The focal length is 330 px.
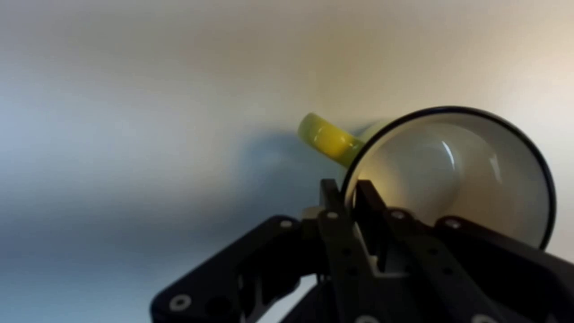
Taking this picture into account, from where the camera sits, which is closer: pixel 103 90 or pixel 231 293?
pixel 231 293

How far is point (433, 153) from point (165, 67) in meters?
0.207

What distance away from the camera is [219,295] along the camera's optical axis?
87mm

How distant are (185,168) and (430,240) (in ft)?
0.683

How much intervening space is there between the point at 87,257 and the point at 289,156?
0.207m

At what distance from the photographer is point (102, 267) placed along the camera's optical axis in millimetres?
296

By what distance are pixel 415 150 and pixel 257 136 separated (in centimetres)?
11.4

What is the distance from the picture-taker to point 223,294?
8.8 centimetres

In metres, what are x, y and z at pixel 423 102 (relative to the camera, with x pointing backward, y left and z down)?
(-0.230, -0.094, -0.042)

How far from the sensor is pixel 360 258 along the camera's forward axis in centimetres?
9.5

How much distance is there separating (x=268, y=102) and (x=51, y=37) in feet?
0.607

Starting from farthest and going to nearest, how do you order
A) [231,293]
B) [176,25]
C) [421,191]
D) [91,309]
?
[91,309], [176,25], [421,191], [231,293]

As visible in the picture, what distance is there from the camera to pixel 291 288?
12.3cm

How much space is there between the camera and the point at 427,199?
0.219 m

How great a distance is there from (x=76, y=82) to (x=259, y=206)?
180 millimetres

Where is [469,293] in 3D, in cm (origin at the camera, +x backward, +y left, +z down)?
(-7.8, -4.3, 3.1)

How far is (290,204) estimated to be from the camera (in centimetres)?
25.6

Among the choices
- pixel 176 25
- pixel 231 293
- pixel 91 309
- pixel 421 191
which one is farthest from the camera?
pixel 91 309

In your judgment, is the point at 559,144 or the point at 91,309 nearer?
the point at 559,144

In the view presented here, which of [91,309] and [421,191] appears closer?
[421,191]

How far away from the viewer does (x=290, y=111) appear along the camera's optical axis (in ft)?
0.806

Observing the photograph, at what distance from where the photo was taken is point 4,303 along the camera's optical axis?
31.0 centimetres

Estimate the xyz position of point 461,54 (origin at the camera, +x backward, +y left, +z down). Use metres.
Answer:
(-0.222, -0.116, -0.073)
